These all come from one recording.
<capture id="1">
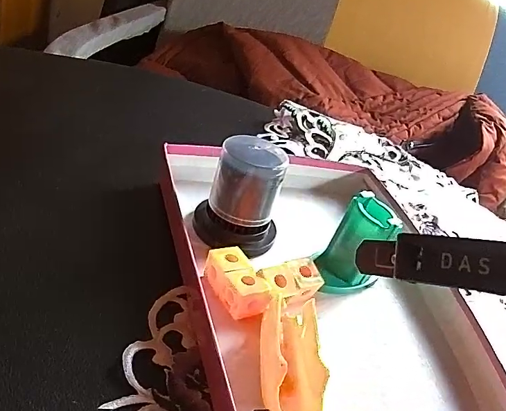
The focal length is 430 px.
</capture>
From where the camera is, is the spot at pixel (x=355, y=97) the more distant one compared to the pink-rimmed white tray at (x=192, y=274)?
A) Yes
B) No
A
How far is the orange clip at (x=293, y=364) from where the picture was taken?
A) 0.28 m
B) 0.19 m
B
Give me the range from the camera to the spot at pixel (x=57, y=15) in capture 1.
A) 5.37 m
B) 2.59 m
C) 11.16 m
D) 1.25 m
D
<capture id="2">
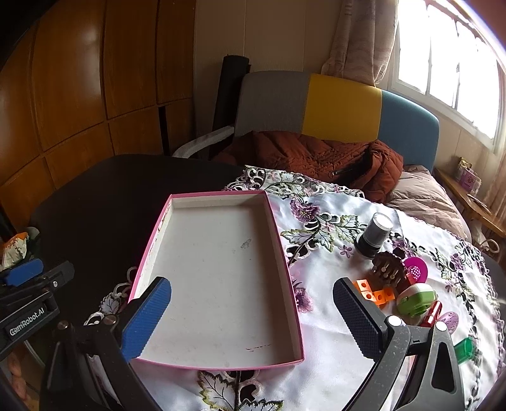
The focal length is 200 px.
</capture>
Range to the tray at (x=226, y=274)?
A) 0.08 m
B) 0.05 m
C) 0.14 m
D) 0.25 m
D
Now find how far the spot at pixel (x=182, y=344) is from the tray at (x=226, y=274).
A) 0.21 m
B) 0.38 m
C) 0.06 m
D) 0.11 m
D
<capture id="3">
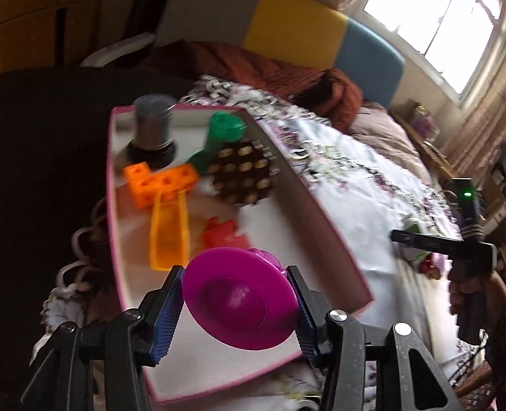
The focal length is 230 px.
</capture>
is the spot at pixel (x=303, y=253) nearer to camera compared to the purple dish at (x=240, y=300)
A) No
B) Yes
A
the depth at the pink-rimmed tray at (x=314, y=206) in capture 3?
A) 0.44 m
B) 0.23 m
B
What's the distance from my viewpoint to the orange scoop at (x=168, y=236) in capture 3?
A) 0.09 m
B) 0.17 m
B
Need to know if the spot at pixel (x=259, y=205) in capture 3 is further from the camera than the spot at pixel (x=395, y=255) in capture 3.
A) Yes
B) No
B
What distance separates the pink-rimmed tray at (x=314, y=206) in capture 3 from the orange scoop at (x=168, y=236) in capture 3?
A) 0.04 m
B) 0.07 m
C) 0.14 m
C
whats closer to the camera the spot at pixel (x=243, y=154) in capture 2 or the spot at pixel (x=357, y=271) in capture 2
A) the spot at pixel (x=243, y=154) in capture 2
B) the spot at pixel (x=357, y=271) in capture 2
B
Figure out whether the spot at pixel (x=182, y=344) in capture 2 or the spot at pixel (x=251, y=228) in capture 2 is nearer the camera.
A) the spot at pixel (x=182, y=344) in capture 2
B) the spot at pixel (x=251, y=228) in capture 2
A
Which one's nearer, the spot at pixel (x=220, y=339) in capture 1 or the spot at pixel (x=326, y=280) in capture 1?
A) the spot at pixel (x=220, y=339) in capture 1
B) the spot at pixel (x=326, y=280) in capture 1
A
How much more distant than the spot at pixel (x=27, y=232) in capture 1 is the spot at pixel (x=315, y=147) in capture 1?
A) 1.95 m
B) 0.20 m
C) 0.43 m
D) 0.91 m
B
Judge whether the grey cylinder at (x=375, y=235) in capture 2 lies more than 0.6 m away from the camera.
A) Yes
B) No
B
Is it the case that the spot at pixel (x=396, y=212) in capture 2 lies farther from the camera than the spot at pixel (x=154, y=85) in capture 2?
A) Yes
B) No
B
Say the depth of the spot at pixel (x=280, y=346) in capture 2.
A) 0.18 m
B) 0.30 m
A
